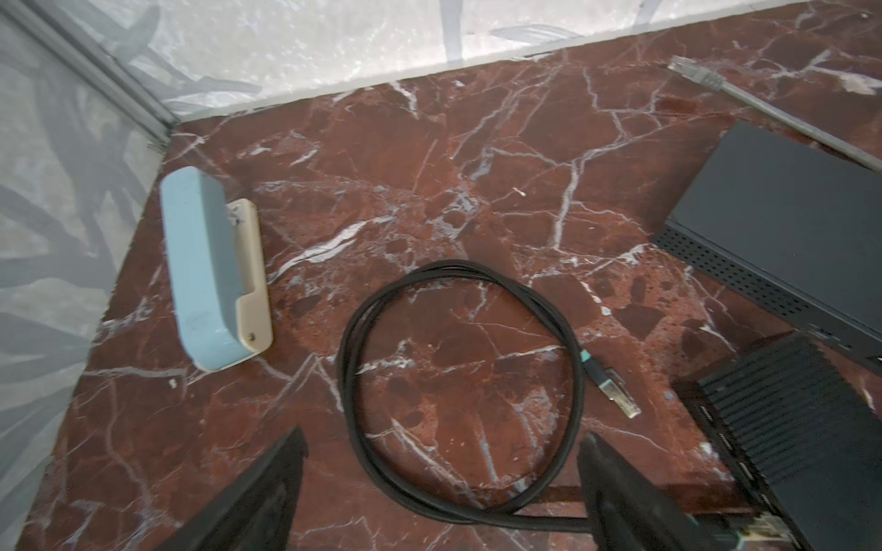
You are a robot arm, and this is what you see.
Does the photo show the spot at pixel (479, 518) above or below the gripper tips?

Below.

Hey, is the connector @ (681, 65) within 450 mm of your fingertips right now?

Yep.

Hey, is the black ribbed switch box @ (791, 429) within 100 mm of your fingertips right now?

Nope.

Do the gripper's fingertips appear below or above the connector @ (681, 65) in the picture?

Below.

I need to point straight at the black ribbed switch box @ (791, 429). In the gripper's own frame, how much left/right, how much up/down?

Right: 184 mm / down: 51 mm.

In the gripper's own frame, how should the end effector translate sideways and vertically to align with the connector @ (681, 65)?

Right: 206 mm / up: 118 mm.

